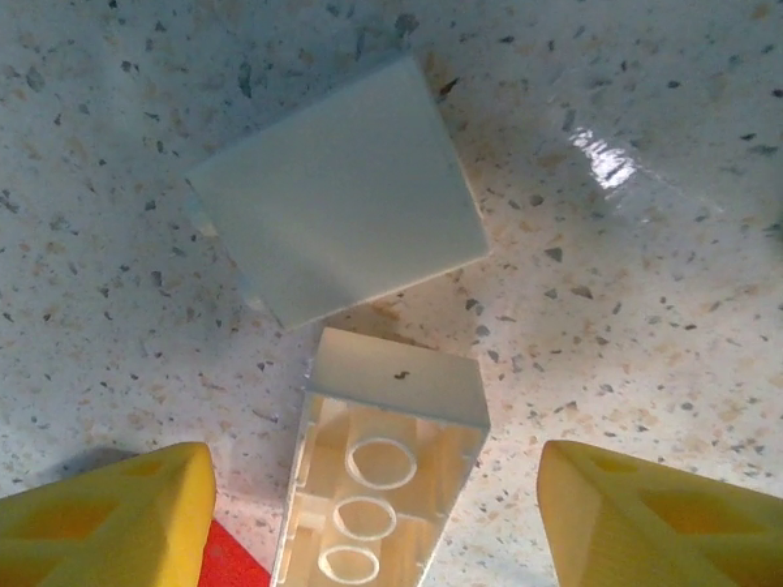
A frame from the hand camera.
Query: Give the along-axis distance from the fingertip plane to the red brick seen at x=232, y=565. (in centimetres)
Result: 2.1
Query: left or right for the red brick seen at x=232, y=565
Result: left
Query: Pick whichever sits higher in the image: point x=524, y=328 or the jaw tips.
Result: point x=524, y=328
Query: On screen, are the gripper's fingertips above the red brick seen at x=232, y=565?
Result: yes
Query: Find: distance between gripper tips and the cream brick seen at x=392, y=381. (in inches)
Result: 0.7
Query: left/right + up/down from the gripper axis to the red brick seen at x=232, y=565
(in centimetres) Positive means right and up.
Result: [-3.8, -5.9]
